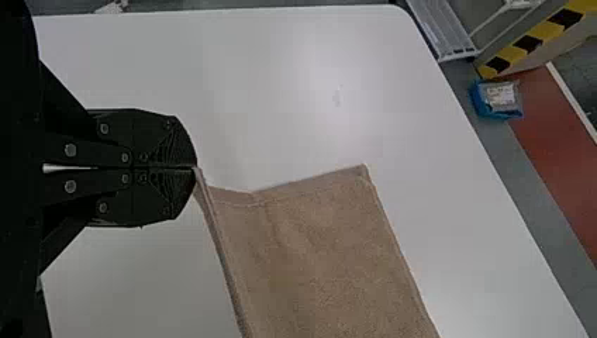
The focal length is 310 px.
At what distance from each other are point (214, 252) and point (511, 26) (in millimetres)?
2147

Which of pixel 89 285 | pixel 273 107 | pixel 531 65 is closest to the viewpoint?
pixel 89 285

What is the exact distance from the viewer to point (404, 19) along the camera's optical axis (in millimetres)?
553

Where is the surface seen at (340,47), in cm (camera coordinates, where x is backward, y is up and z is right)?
(-47.3, 18.7, 6.4)

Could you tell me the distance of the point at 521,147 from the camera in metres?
1.892

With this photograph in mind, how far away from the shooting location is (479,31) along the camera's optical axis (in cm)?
189.9

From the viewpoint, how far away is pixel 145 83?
1.142 feet

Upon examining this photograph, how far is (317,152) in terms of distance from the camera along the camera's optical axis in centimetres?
39.4

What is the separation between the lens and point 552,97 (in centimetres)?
224.2

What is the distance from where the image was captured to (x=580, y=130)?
2.225 m

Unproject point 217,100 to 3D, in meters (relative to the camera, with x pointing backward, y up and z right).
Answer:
(-0.372, 0.082, -0.099)

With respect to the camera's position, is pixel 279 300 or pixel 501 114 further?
pixel 501 114

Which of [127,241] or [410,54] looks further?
[410,54]

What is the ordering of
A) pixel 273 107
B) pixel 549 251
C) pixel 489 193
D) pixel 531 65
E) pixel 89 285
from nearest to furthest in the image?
1. pixel 89 285
2. pixel 273 107
3. pixel 489 193
4. pixel 549 251
5. pixel 531 65

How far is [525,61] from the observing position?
1932 mm

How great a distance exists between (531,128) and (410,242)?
2160 mm

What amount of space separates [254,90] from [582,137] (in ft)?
9.126

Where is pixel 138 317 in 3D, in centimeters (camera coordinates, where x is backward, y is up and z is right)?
(-26.5, -13.1, -14.0)

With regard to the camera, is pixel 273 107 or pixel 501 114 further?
pixel 501 114

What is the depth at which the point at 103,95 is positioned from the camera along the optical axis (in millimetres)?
328

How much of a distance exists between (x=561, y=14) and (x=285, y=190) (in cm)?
201.2

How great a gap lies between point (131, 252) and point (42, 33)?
0.850ft

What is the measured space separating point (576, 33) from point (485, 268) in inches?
84.53
